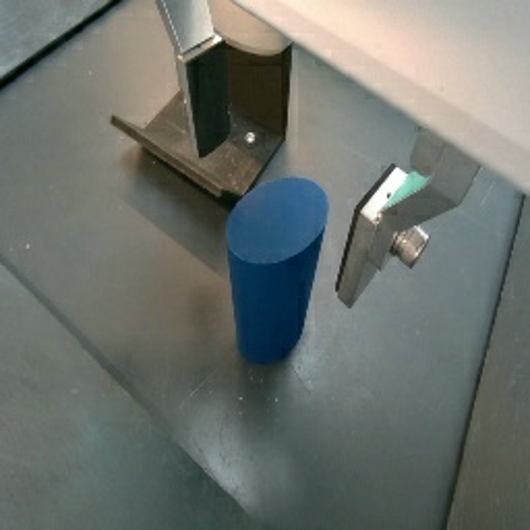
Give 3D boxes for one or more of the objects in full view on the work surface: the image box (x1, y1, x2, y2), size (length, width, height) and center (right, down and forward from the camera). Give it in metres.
1. blue oval cylinder: [226, 176, 327, 364], [0.046, 0.039, 0.100], [0.005, 0.011, 0.197] m

